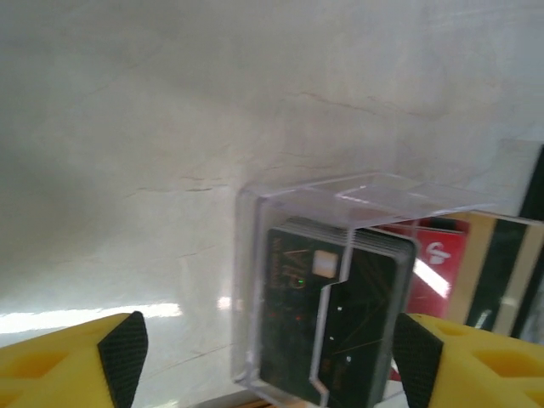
Question: If an outpainting tool extended the scene outward past the red card @ 438,264, away from the black cards @ 340,323, which border would grow, left or right? Answer in JSON.
Answer: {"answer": "right"}

Question: If a detector's box slid from the black cards @ 340,323 onto the red card @ 438,264 by mistake, did it slide left or right? Answer in JSON.
Answer: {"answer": "right"}

